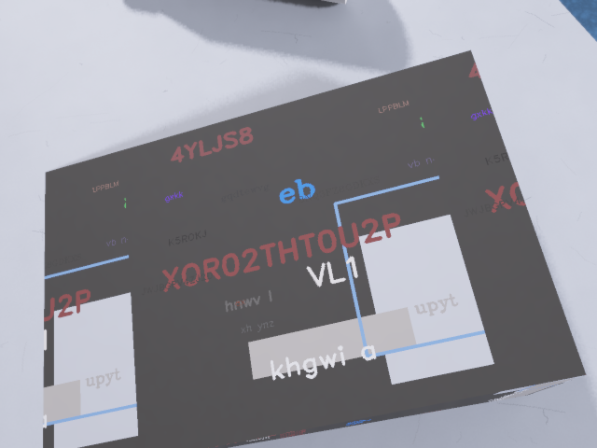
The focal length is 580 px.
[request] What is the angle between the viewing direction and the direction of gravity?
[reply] roughly 24 deg
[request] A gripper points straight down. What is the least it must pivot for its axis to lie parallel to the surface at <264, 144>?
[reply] roughly 75 deg
